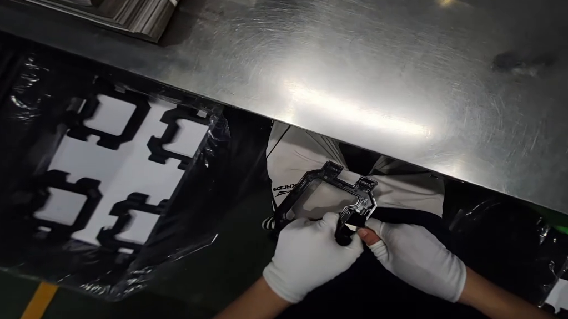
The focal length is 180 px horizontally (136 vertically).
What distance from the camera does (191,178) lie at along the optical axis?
0.433m

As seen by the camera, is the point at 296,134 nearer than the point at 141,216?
Yes

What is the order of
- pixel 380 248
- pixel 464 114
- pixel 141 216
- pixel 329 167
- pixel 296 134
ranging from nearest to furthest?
pixel 464 114 → pixel 380 248 → pixel 329 167 → pixel 296 134 → pixel 141 216

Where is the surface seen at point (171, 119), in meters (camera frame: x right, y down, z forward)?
(-0.243, -0.124, 0.515)

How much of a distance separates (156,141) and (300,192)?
0.375 m

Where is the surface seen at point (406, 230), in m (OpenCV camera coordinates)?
(0.166, 0.134, 0.226)

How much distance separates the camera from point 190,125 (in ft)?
1.686

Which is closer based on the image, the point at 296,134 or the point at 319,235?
the point at 319,235

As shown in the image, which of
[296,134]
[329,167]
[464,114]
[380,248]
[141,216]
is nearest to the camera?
[464,114]

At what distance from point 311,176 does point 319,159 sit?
0.073 meters

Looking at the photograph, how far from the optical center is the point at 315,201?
1.263 ft

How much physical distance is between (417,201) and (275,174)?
31.7cm

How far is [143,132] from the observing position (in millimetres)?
547

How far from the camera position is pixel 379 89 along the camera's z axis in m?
0.199

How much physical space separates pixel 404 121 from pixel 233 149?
31.6cm

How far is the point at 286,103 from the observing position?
0.781 feet

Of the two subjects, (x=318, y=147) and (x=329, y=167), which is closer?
(x=329, y=167)

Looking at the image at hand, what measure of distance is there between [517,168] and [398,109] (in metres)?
0.198

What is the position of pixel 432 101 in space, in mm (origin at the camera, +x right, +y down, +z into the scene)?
(186, -99, 181)

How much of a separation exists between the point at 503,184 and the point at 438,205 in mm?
208

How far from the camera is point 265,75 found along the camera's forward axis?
0.239m

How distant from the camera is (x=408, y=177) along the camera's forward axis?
0.372 m

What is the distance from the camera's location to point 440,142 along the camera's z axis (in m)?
0.184
